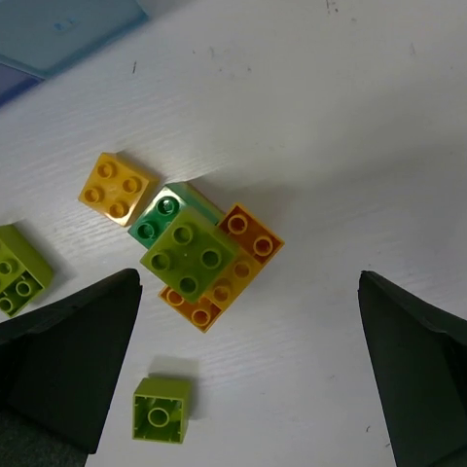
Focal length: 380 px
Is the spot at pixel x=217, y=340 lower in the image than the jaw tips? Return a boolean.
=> True
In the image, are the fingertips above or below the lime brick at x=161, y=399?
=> Above
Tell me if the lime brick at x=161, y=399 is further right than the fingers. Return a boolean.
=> False
